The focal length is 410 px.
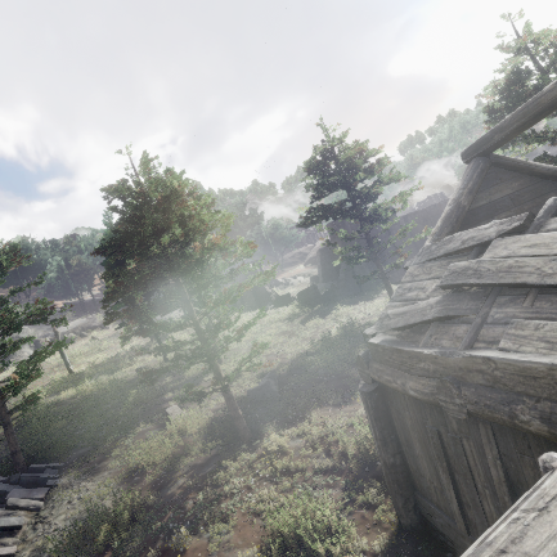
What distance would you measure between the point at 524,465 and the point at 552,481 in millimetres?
2441

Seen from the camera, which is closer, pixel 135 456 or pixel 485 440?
pixel 485 440

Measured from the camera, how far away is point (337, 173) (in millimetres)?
23649

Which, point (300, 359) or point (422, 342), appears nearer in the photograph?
point (422, 342)

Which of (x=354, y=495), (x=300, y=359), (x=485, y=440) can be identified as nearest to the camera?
(x=485, y=440)

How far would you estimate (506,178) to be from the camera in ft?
32.1

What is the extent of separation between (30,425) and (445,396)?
74.0ft

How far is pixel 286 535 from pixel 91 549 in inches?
198

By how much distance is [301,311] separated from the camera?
30606 millimetres

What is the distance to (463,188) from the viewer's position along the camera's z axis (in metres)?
9.37

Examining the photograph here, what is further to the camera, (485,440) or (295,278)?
(295,278)

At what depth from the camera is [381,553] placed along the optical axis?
8.08 metres

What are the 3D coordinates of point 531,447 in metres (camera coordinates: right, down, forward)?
(2.76, 1.84, 5.08)

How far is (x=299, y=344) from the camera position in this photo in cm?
2308

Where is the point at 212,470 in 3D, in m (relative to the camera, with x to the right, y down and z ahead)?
(-1.90, 5.31, 11.81)

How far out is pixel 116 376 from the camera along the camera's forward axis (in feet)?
88.7

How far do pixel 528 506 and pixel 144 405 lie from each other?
18.0 metres

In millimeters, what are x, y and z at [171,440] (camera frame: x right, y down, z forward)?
(-3616, 5352, 13828)

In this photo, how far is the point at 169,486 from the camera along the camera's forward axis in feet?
38.6

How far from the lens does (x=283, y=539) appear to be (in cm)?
859

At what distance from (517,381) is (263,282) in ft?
30.5

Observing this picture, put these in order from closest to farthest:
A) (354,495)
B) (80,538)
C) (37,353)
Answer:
(354,495) < (80,538) < (37,353)

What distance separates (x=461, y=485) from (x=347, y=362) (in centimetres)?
1093
